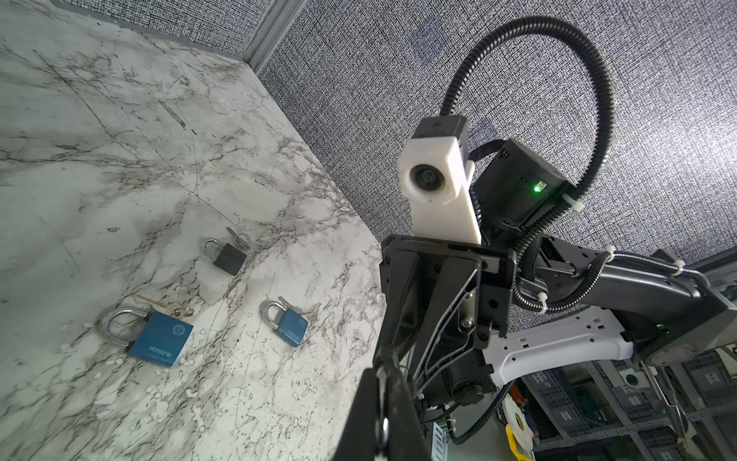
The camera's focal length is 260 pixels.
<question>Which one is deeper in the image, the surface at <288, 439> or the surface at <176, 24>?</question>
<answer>the surface at <176, 24></answer>
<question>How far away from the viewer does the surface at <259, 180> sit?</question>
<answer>about 44.8 centimeters</answer>
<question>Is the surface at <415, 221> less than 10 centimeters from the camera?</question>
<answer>no</answer>
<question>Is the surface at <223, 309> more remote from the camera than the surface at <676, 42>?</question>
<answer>no</answer>
